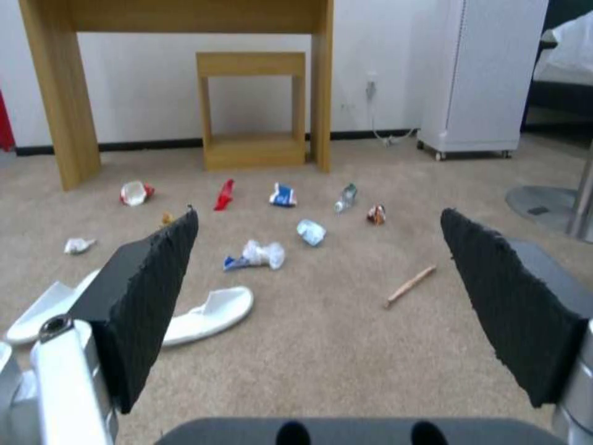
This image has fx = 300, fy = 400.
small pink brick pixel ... not in this picture
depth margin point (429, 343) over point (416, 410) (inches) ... 5.2
